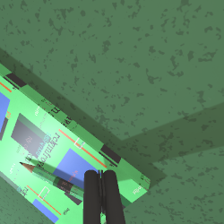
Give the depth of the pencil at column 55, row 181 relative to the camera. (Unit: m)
0.192 m
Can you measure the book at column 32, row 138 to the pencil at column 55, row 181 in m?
0.047 m
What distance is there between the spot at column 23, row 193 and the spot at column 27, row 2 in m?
0.210 m
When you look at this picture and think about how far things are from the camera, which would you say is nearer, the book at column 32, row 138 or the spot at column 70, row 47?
The spot at column 70, row 47
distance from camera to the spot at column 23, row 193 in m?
0.239 m
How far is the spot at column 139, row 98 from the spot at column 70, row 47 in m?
0.063 m
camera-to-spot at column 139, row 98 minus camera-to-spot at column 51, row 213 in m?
-0.093 m
